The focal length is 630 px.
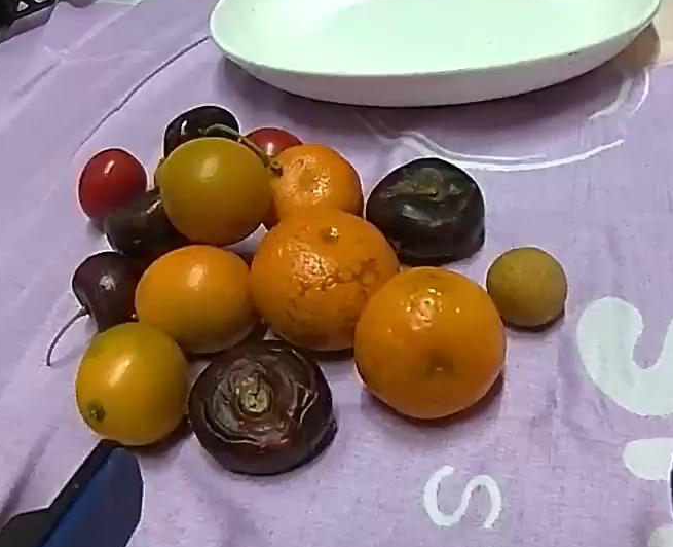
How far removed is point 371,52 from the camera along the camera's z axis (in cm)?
33.1

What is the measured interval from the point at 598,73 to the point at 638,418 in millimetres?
197

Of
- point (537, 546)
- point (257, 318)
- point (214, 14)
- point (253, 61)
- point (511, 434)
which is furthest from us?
point (214, 14)

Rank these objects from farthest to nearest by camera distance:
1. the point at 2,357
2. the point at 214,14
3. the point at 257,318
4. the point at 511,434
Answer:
the point at 214,14, the point at 2,357, the point at 257,318, the point at 511,434

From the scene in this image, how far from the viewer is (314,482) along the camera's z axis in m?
0.168

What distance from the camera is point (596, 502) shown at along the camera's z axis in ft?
0.479

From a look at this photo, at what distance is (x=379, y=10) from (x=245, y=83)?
0.103 metres

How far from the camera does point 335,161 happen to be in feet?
0.737

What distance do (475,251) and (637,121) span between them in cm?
11.1

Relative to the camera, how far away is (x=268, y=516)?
0.163 meters

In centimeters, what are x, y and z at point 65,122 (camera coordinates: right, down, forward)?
(-16.8, -9.0, 35.5)

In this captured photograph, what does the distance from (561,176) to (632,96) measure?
0.074m

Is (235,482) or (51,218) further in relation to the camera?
(51,218)

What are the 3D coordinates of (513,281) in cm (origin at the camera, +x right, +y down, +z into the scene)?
(5.3, 0.2, 18.4)

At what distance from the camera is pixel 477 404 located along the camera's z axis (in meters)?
0.175

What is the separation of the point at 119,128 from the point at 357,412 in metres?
0.232

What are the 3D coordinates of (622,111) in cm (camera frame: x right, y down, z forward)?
(12.9, -7.5, 26.1)

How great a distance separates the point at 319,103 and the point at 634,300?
0.187 metres

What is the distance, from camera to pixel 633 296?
189 millimetres

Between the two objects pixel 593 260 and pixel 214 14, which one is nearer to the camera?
pixel 593 260

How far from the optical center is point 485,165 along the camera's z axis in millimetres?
253

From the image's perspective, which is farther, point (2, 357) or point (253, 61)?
point (253, 61)

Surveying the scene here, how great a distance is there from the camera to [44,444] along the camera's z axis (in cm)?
19.3
